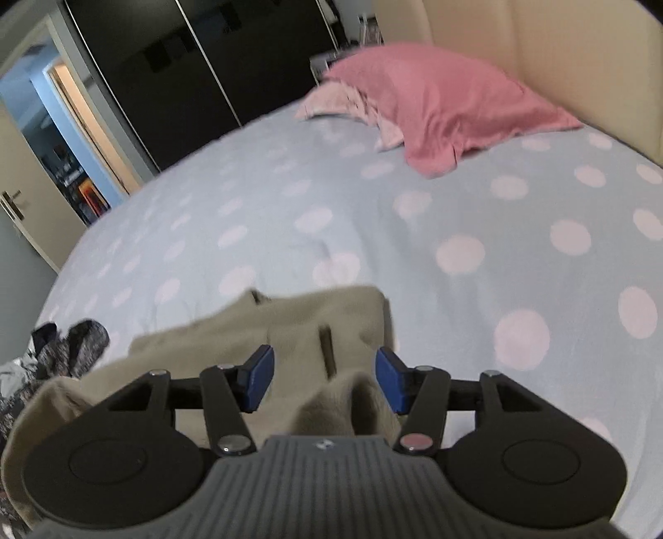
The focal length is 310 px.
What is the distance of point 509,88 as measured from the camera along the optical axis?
51.8 cm

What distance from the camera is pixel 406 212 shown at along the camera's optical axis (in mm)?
494

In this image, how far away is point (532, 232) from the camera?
37.1 cm

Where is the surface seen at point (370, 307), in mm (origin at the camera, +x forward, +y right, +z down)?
(333, 48, 30)

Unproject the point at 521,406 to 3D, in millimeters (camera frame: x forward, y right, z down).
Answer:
(70, 56, 36)

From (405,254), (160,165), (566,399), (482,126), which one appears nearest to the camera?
(566,399)

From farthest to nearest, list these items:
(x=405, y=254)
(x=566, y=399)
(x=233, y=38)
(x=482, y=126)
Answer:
(x=233, y=38) > (x=482, y=126) > (x=405, y=254) > (x=566, y=399)

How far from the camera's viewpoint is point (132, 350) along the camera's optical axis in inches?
16.39

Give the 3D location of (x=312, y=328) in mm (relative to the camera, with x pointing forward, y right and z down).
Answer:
(306, -13, 48)

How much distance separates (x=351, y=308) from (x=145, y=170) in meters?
2.44

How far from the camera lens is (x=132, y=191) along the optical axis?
325.2 centimetres

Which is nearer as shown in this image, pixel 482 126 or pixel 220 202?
pixel 482 126

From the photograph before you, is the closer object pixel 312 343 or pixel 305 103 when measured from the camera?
pixel 312 343

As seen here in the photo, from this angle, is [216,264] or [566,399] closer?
[566,399]

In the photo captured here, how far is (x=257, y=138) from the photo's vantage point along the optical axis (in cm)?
110.3

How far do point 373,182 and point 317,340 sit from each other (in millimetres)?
399

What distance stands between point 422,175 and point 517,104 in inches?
12.17

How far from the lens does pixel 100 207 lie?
3189mm

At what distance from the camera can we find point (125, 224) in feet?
3.39

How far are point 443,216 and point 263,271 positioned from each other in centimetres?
30.8

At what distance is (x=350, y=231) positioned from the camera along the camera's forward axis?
1.666 feet

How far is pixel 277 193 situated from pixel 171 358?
47.5 cm

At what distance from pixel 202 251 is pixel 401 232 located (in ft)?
1.38
